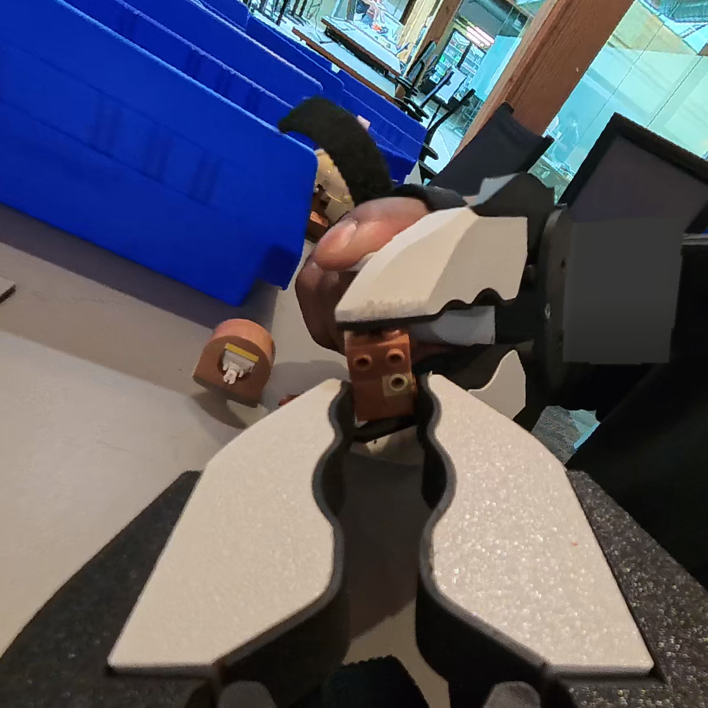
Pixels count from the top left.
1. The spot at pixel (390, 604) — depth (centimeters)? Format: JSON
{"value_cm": 19.7}
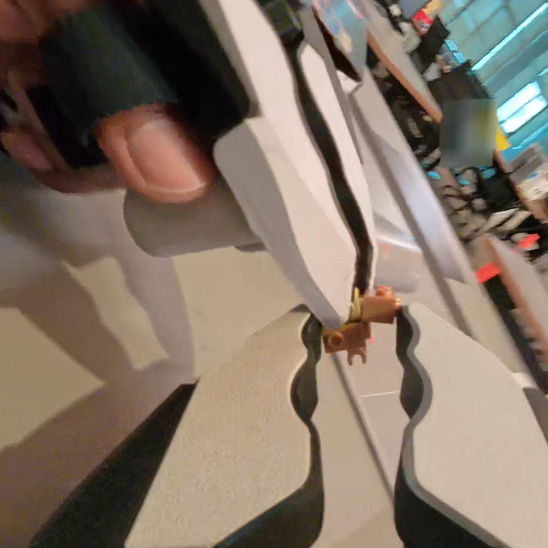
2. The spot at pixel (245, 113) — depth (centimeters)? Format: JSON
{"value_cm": 10.6}
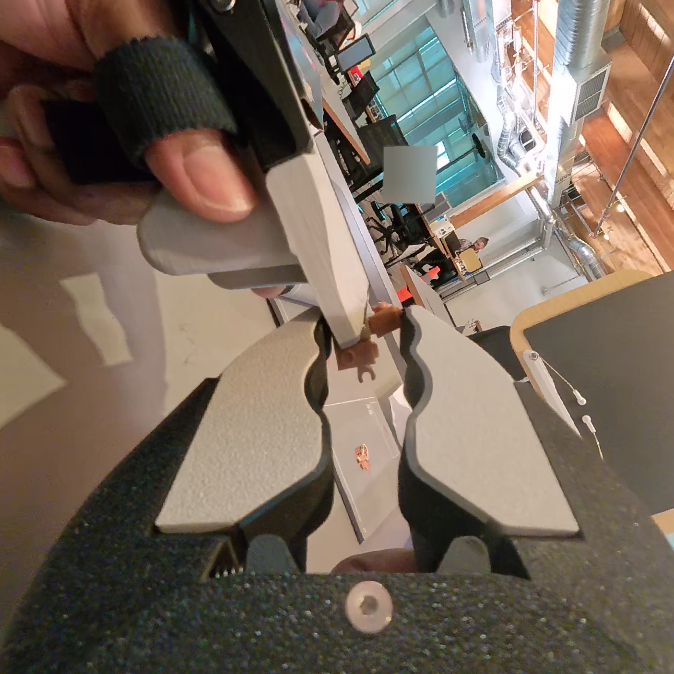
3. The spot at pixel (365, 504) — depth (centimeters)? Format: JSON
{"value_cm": 27.8}
